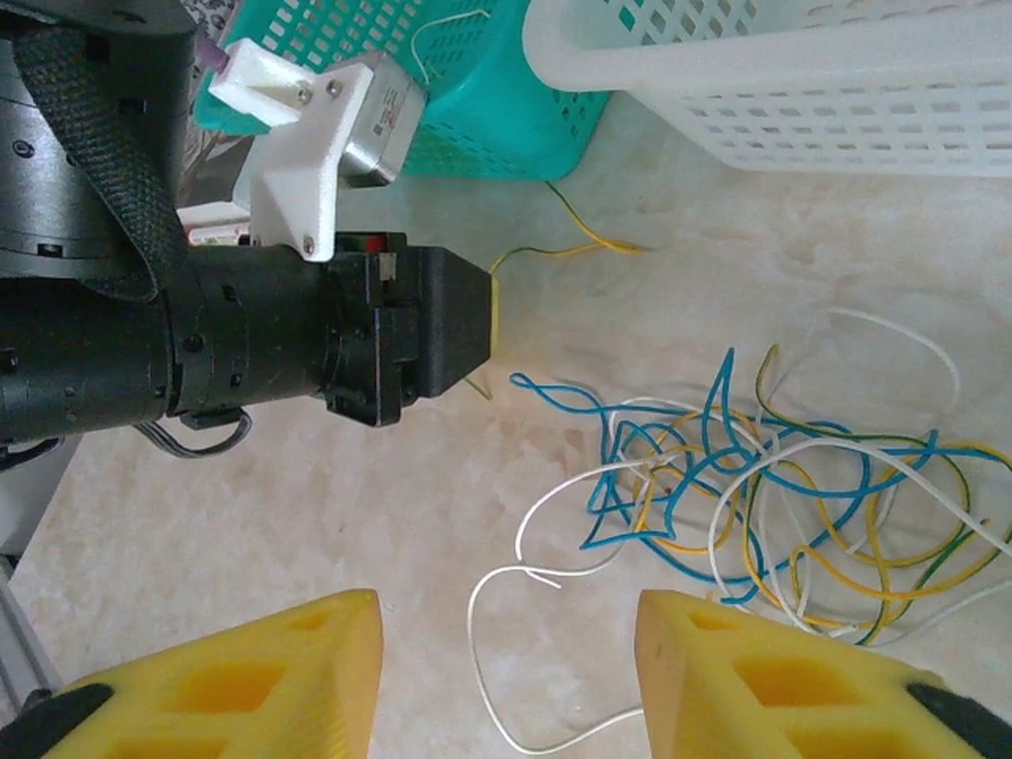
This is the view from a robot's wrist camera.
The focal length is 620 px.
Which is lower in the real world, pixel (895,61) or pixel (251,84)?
pixel (895,61)

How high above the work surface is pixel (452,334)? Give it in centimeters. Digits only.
6.8

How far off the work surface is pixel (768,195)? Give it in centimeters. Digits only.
0.0

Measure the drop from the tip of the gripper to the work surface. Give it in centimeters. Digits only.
14.5

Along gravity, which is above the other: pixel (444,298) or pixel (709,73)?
pixel (709,73)

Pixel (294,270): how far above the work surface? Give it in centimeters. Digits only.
12.2

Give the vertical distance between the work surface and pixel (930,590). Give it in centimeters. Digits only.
0.0

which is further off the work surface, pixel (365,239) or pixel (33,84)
pixel (33,84)

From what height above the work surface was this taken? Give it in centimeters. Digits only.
22.8

